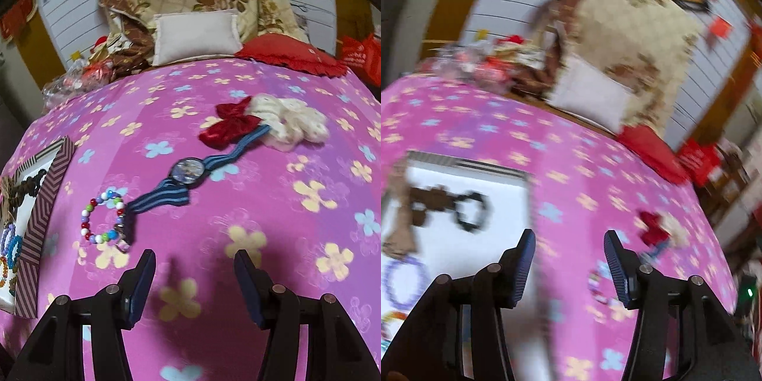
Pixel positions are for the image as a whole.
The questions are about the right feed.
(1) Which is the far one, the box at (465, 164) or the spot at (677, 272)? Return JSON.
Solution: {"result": "spot at (677, 272)"}
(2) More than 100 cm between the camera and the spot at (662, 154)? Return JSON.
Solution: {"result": false}
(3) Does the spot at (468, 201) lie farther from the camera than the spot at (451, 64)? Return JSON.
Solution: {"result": false}
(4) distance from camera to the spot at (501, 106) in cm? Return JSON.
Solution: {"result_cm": 51.6}
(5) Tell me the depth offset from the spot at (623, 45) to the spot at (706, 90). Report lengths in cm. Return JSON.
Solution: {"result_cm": 23.8}
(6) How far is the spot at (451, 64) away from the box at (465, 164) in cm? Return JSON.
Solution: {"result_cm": 61.1}
